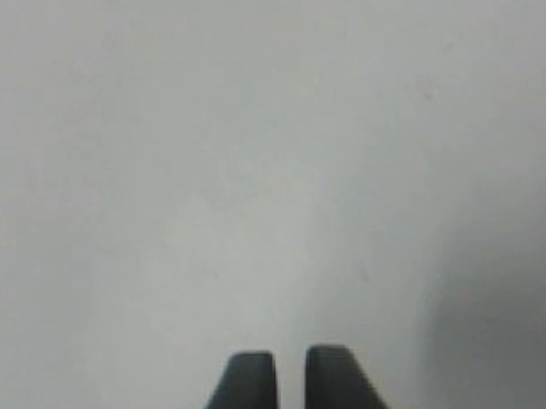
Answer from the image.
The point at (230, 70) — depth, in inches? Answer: 7.8
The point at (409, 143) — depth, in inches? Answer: 7.5
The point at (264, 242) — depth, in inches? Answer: 7.7
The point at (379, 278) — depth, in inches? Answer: 7.5
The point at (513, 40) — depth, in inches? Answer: 7.3
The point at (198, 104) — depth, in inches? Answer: 7.8
